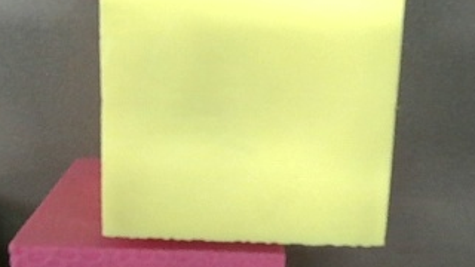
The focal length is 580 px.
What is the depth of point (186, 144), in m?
0.115
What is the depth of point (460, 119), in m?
0.174
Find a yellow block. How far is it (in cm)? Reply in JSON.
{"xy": [251, 43], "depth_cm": 11.1}
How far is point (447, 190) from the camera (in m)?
0.179
